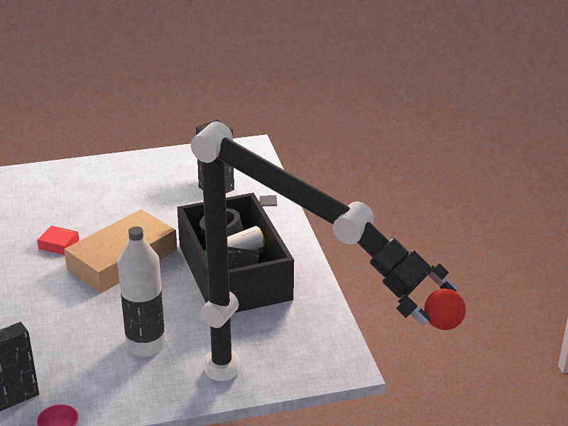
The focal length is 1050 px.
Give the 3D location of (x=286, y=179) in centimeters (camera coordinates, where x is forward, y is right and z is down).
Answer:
(192.2, 0.5, -6.1)

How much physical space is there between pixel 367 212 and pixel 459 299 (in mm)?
229

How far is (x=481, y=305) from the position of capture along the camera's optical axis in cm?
372.4

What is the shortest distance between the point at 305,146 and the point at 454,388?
1.588 m

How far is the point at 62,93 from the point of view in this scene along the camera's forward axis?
5036mm

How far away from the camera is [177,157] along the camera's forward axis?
3024mm

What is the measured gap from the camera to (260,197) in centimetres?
284.1

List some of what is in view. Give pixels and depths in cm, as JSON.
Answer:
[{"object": "bottle", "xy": [141, 296], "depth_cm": 222.4}, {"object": "tile", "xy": [268, 200], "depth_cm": 283.0}]

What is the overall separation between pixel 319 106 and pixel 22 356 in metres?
2.997

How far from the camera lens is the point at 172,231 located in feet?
8.555

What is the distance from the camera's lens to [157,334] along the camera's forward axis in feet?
7.555

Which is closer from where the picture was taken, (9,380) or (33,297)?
(9,380)

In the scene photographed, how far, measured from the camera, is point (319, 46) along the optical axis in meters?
5.484

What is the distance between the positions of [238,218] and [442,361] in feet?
4.009

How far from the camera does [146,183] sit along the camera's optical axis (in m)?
2.907

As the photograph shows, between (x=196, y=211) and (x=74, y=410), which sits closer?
(x=74, y=410)

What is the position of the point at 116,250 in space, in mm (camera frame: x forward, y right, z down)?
(2537, -405, 92)

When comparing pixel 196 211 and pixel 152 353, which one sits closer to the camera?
pixel 152 353
